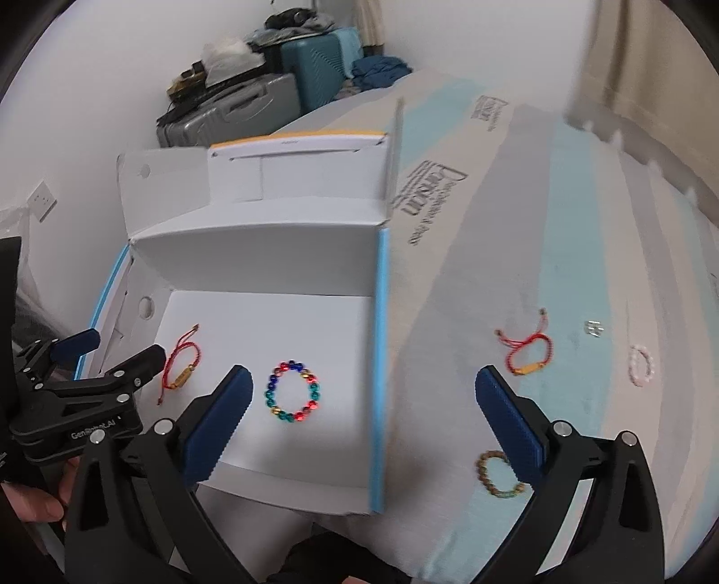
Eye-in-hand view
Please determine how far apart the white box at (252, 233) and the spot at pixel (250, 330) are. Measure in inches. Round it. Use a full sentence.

The vector from the white box at (252, 233) to the spot at pixel (250, 330) has a length of 5 inches.

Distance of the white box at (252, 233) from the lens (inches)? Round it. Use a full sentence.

The camera sees the white box at (252, 233) at a depth of 10 inches.

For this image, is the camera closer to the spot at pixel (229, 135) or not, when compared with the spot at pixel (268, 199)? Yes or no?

No.

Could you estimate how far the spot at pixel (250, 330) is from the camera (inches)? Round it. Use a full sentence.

The spot at pixel (250, 330) has a depth from the camera of 13 inches.

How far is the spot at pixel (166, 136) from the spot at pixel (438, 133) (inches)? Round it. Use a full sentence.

A string stretched from the spot at pixel (166, 136) to the spot at pixel (438, 133) would measure 30 inches.

